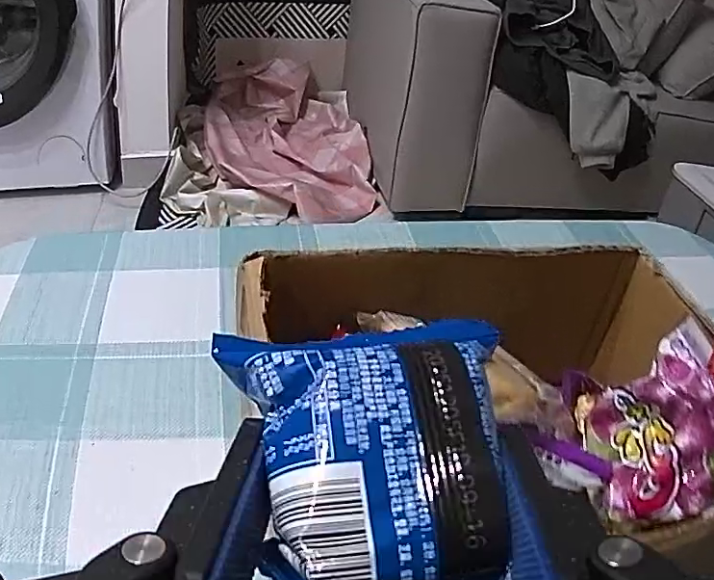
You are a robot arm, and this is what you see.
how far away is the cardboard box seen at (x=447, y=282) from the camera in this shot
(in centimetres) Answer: 26.5 centimetres
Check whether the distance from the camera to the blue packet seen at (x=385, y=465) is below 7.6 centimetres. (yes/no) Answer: no
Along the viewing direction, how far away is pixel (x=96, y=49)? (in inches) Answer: 46.1 inches
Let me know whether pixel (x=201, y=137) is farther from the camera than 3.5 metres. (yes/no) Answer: no
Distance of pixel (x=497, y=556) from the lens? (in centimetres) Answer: 9.9 centimetres
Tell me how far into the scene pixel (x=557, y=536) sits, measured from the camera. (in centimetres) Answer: 8.4 centimetres
